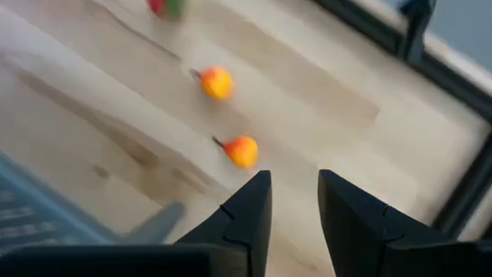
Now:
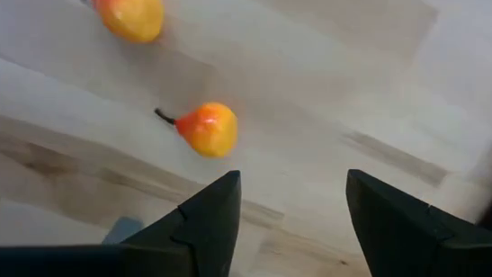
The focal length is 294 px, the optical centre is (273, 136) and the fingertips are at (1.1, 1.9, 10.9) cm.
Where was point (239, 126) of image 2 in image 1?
[259, 152]
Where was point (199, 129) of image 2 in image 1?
[237, 150]
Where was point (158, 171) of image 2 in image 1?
[205, 174]
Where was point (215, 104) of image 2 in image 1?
[248, 138]
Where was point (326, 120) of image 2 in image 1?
[311, 160]
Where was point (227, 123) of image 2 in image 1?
[253, 149]
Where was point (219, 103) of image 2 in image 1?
[250, 138]
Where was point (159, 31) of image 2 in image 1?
[228, 95]
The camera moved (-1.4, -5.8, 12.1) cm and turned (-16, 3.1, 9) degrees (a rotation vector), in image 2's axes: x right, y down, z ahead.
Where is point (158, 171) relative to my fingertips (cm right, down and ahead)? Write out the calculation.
In image 1: (205, 174)
Lens distortion: small
With the camera's turn undone = (205, 174) rotated by (16, -3.1, -9) degrees = (189, 103)
Shift in y = 103 - 171 = -68 px
Pixels from centre = 103 - 136 = -33 px
Depth = (focal length · move down - pixels from centre · move ahead) / shift = (294 · (-5.8) - (-33) · 12.1) / (-68) = (-1705.2 - (-399.3)) / (-68) = -1305.9 / (-68) = 19.2 cm
Right of the camera = (x - centre x) · depth / focal length = (158 - 273) · 19.2 / 294 = -7.5 cm
Down from the camera = (y - centre y) · depth / focal length = (171 - 136) · 19.2 / 294 = 2.3 cm
From the fingertips = (right, down, depth) - fingertips = (-7.5, 2.3, 19.2) - (1.1, 1.9, 10.9) = (-8.6, 0.4, 8.3) cm
Would the fingertips close on that exact spot? no
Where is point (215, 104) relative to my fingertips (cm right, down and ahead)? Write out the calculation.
In image 1: (248, 138)
Lens distortion: small
With the camera's turn undone = (248, 138) rotated by (16, -3.1, -9) degrees = (225, 59)
Shift in y = 59 - 104 = -45 px
Pixels from centre = 59 - 136 = -77 px
Depth = (focal length · move down - pixels from centre · move ahead) / shift = (294 · (-5.8) - (-77) · 12.1) / (-45) = (-1705.2 - (-931.7)) / (-45) = -773.5 / (-45) = 17.2 cm
Right of the camera = (x - centre x) · depth / focal length = (215 - 273) · 17.2 / 294 = -3.4 cm
Down from the camera = (y - centre y) · depth / focal length = (104 - 136) · 17.2 / 294 = -1.9 cm
From the fingertips = (right, down, depth) - fingertips = (-3.4, -1.9, 17.2) - (1.1, 1.9, 10.9) = (-4.5, -3.8, 6.3) cm
Would the fingertips close on that exact spot? no
